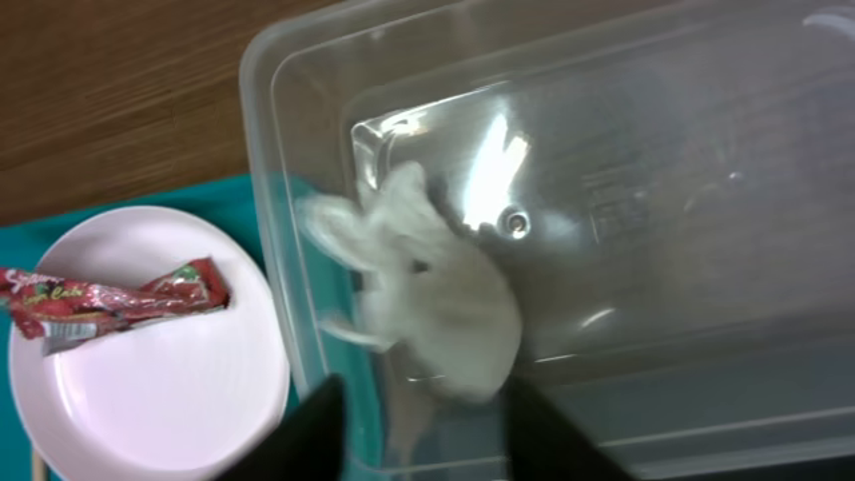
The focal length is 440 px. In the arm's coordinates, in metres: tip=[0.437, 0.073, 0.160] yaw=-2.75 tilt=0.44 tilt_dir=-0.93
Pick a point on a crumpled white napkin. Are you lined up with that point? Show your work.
Crumpled white napkin: at (434, 301)
Spot straight below the gripper: (454, 304)
Offset right in the picture ≈ -0.010 m
Offset up in the picture ≈ 0.001 m
Picture right, in the arm's axes = (cos(yaw), sin(yaw)) = (cos(-2.75), sin(-2.75)) = (-0.924, -0.382)
Picture up, in the arm's axes = (-sin(yaw), cos(yaw)) = (0.382, -0.924)
Move = offset right * picture right + offset up * picture up = -0.010 * (-0.924, -0.382) + 0.001 * (0.382, -0.924) = (0.010, 0.003) m
New position = tip + move = (0.437, 0.073) + (0.010, 0.003) = (0.447, 0.076) m
Length of the move = sqrt(0.010^2 + 0.003^2) = 0.010 m
Lined up (within 0.02 m)? 0.010 < 0.02, so yes
